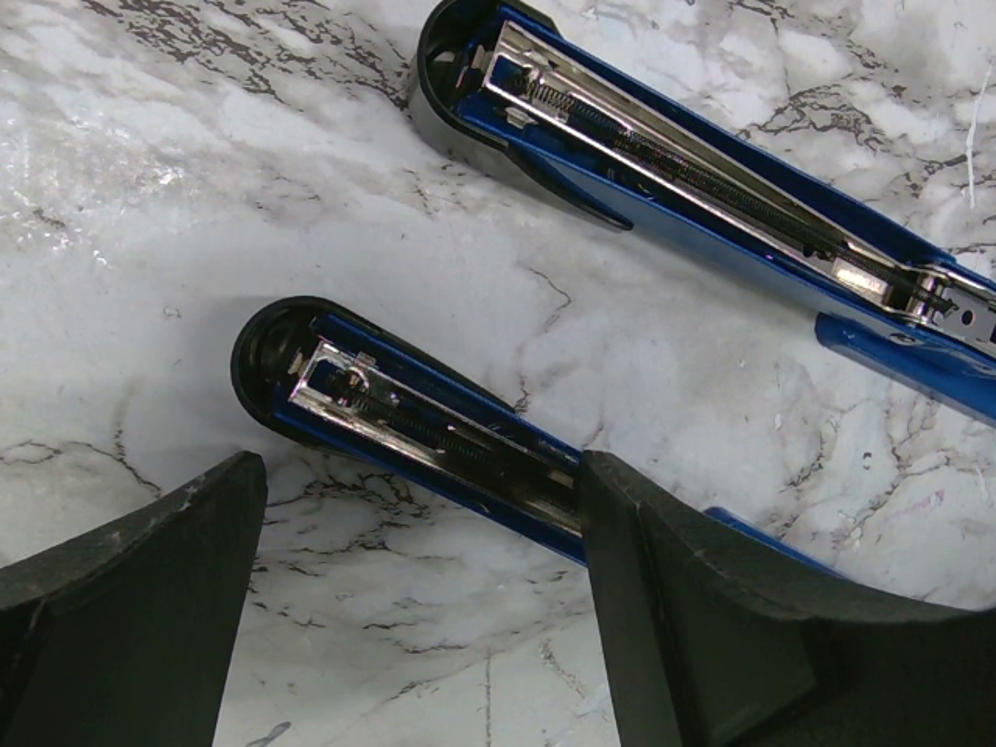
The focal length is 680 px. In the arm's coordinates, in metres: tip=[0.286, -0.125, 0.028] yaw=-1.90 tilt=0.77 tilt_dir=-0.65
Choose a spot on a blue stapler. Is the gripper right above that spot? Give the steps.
Blue stapler: at (525, 108)
Where the gripper would land: (423, 466)
Error right in the image ≈ 0.017 m
Error up in the image ≈ 0.074 m
Image right, in the arm's axes = (cos(yaw), sin(yaw)) = (cos(-1.90), sin(-1.90)) = (-0.323, -0.946)
Image up, in the arm's axes = (-sin(yaw), cos(yaw)) = (0.946, -0.323)
Move = error right × image right + error up × image up = 0.017 × (-0.323, -0.946) + 0.074 × (0.946, -0.323) = (0.065, -0.040) m
Target = tip + move = (0.286, -0.125) + (0.065, -0.040) = (0.351, -0.165) m
Length of the move = √(0.065² + (-0.040)²) = 0.076 m
Lined up (within 0.02 m)? 0.076 ≥ 0.02, so no
